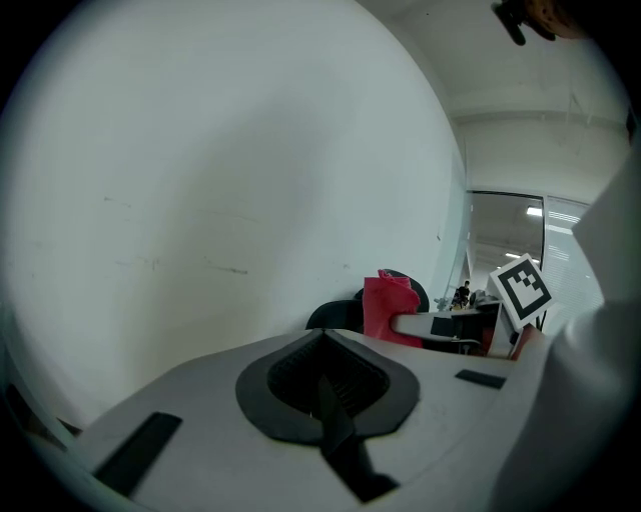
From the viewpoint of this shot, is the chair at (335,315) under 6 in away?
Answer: no
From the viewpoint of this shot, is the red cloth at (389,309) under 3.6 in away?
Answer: no
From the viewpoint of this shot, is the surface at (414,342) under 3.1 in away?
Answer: no
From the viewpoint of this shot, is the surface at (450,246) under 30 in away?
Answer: no
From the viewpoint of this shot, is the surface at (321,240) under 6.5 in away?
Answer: no
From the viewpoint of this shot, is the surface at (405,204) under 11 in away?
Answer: no
